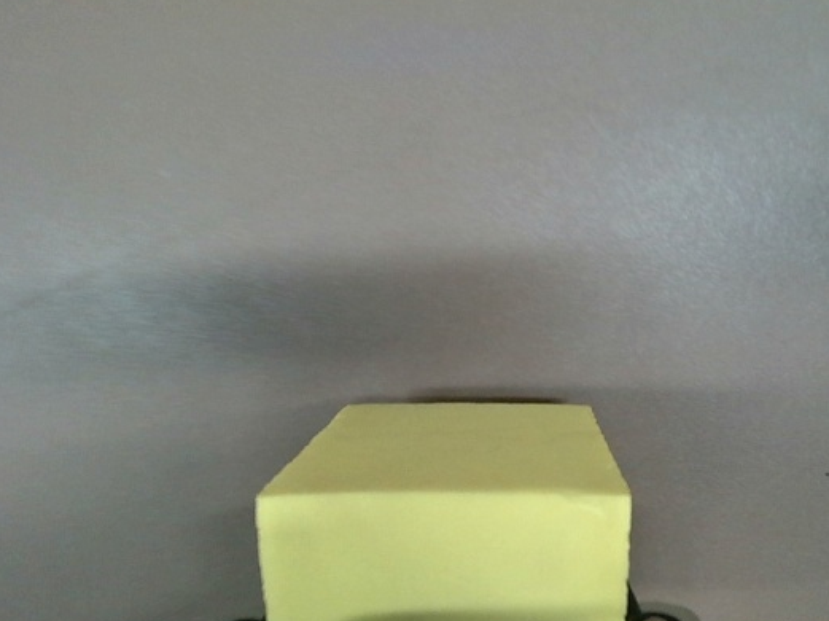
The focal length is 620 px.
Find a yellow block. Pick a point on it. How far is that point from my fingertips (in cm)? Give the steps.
Where the fingertips would meet: pixel (466, 562), depth ≈ 16.4 cm
Yellow block: pixel (444, 543), depth ≈ 10.4 cm
Ahead = object depth - fingertip depth = 10.4 - 16.4 = -6.0 cm
Right of the fingertips ≈ 0.0 cm
Down from the fingertips ≈ -2.5 cm
Distance = sqrt(ahead^2 + right^2 + down^2) = sqrt((-6.0)^2 + 0.0^2 + (-2.5)^2) = 6.5 cm
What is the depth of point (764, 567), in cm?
18.1
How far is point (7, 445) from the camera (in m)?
0.18
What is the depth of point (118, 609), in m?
0.19
